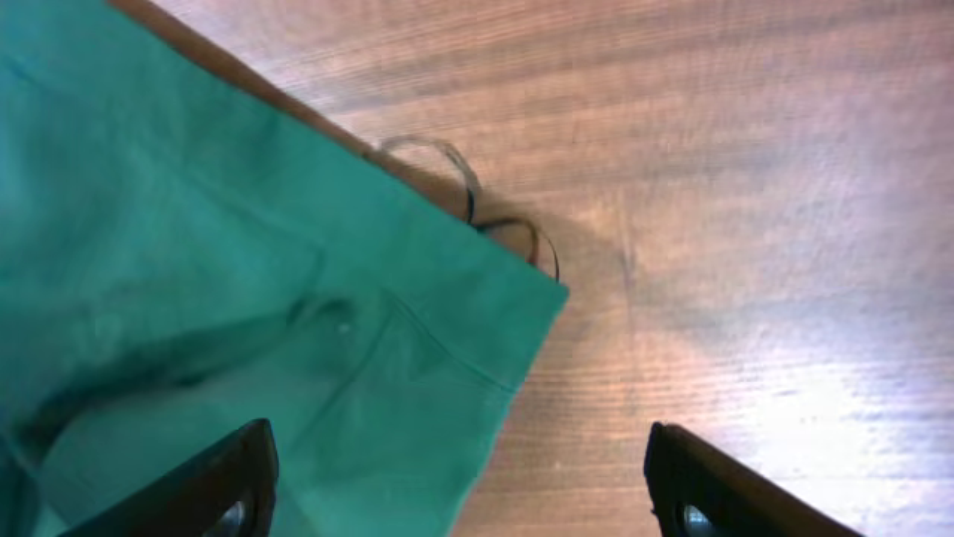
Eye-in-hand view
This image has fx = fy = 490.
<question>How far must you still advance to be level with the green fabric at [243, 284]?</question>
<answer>Roughly 11.1 centimeters.</answer>
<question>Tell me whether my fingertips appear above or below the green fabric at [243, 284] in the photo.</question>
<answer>The fingertips appear below the green fabric at [243, 284] in the photo.</answer>
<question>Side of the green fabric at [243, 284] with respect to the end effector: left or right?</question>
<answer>Should be left.</answer>
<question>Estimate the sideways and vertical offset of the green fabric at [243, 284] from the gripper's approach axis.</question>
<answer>You'd move 9.8 centimeters to the left and 2.0 centimeters down.</answer>
